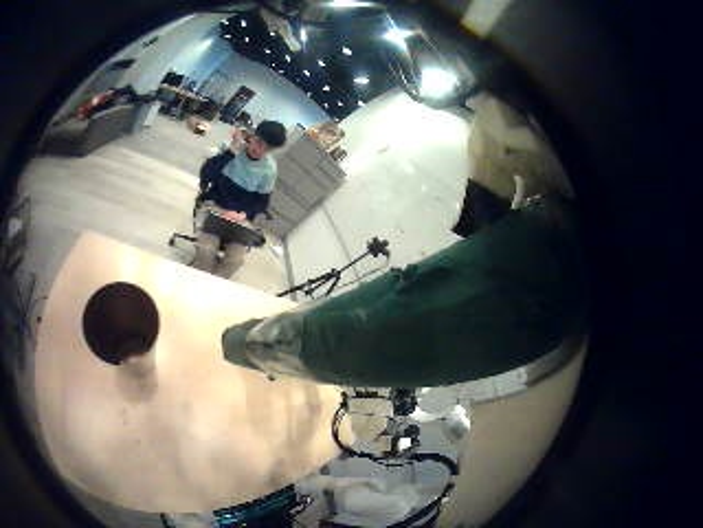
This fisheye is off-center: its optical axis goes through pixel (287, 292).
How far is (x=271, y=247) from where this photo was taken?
2.270 meters

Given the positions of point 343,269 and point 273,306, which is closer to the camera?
point 273,306

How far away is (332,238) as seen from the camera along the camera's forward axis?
1.807m

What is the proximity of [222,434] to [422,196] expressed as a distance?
6.589 feet

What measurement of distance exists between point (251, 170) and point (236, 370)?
3.762 feet

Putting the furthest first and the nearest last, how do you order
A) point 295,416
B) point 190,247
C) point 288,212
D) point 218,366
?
point 288,212
point 190,247
point 295,416
point 218,366

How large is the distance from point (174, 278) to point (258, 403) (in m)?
0.480

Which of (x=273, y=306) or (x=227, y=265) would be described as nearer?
(x=273, y=306)

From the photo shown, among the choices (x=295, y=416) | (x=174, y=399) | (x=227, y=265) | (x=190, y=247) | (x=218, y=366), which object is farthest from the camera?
(x=190, y=247)

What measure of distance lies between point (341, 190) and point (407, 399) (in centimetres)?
234.1

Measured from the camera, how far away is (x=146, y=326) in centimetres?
21.9

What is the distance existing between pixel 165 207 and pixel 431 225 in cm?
250.5

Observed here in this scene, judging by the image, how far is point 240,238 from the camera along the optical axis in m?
0.911

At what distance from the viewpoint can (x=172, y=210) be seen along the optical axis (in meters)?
1.399

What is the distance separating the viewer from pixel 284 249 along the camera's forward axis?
2475 millimetres

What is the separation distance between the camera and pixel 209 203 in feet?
3.256

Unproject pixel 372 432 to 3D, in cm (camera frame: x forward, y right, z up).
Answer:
(23.7, 16.0, -27.4)

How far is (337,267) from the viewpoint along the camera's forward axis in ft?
5.412

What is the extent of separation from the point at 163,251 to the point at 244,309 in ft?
3.752

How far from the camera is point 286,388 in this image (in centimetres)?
55.9

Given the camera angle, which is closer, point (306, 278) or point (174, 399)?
point (174, 399)

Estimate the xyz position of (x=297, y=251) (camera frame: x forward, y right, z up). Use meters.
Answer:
(2.218, 0.099, 0.565)

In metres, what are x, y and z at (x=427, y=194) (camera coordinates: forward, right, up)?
(1.050, 1.232, 0.886)
